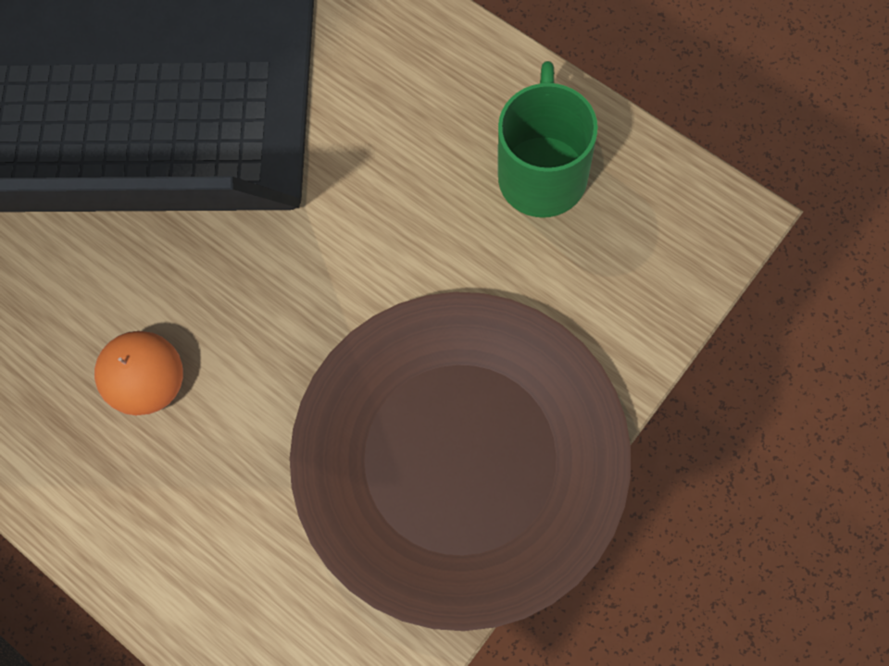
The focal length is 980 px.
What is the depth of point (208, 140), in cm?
81.6
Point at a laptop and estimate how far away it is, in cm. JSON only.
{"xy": [153, 104], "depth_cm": 82.7}
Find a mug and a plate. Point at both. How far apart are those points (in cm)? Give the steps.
Mug: pixel (545, 141), depth ≈ 80.8 cm
Plate: pixel (460, 461), depth ≈ 73.5 cm
Difference in the image plane ≈ 26.4 cm
Depth difference = 80.8 - 73.5 = 7.3 cm
Distance = √(difference in the image plane² + depth difference²) = √(26.4² + 7.3²) = 27.4 cm
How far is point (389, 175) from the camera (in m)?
0.81
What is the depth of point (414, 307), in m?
0.75
